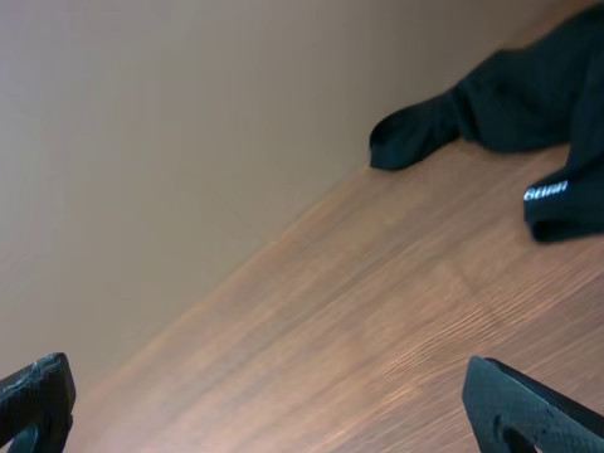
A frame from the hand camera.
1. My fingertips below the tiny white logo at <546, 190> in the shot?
Yes
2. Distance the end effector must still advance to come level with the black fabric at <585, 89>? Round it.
Around 11 inches
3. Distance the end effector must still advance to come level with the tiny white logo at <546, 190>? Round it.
Around 8 inches
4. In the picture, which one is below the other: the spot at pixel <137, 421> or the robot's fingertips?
The spot at pixel <137, 421>
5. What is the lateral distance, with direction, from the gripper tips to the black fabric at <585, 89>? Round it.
Right: 10 inches
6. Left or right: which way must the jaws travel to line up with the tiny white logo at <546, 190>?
Right
